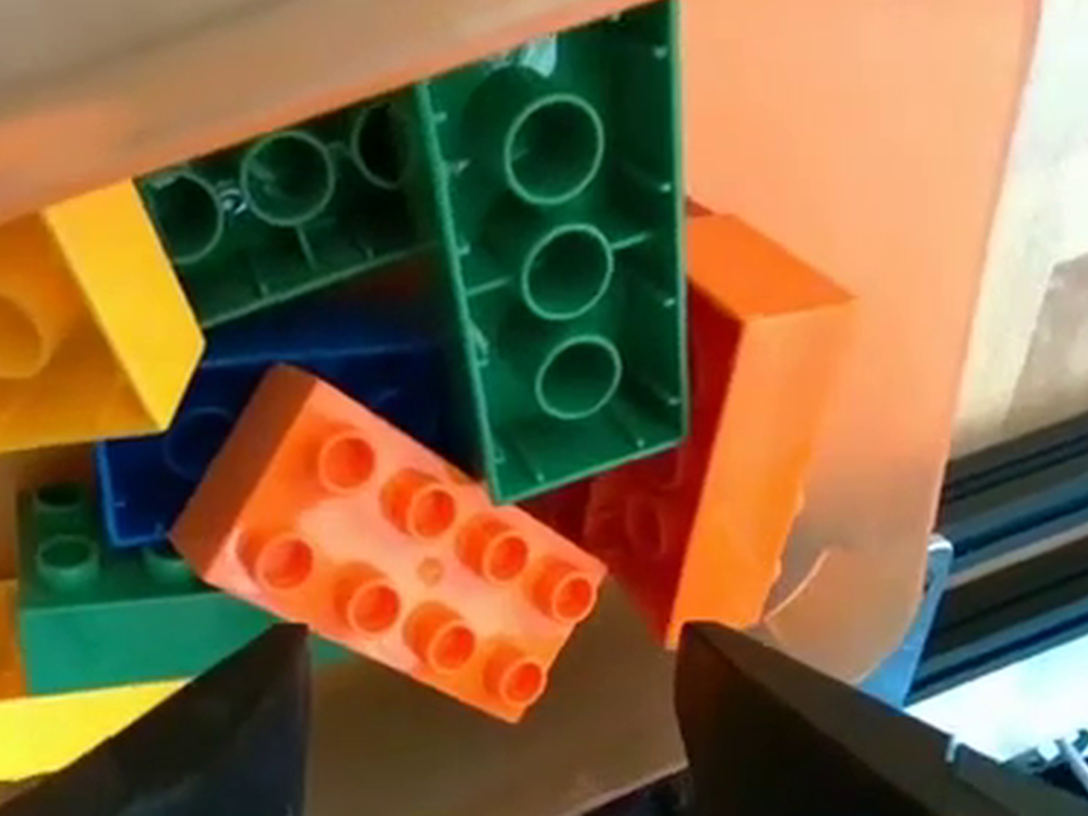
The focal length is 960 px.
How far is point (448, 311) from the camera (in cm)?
12.9
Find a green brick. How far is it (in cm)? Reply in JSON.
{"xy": [124, 621], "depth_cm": 14.8}
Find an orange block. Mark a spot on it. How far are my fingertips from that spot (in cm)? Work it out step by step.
Where the fingertips would meet: pixel (504, 686), depth ~ 10.9 cm
Orange block: pixel (337, 527), depth ~ 13.7 cm
Forward = object depth - fingertip depth = 13.7 - 10.9 = 2.8 cm
Right of the fingertips ~ -2.1 cm
Down from the fingertips ~ -1.8 cm
Straight-line distance = sqrt(forward**2 + right**2 + down**2) = sqrt(2.8**2 + (-2.1)**2 + (-1.8)**2) = 3.9 cm
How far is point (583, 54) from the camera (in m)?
0.112
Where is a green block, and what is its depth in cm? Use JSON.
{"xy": [539, 127], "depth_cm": 11.8}
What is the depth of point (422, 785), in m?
0.171
